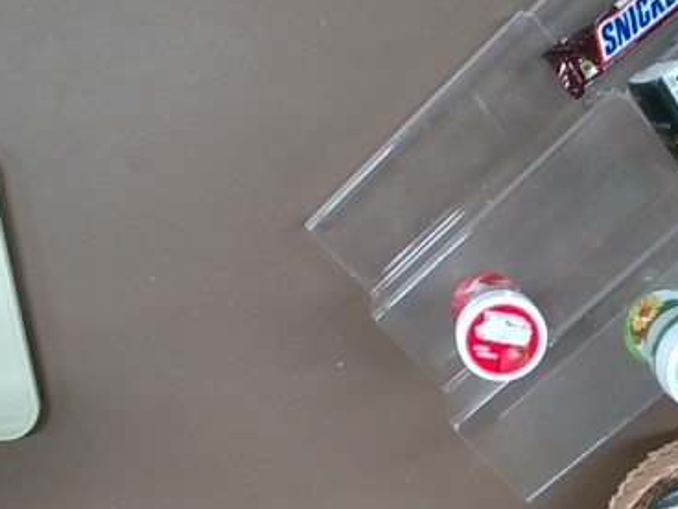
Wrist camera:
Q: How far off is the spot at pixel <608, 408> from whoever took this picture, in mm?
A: 533 millimetres.
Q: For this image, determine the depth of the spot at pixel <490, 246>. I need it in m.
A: 0.57 metres.
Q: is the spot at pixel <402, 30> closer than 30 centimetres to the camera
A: Nope.
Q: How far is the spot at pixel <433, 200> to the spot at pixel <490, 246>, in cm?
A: 6 centimetres.
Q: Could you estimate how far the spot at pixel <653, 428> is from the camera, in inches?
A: 23 inches.
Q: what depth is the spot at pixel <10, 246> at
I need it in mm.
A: 610 millimetres.
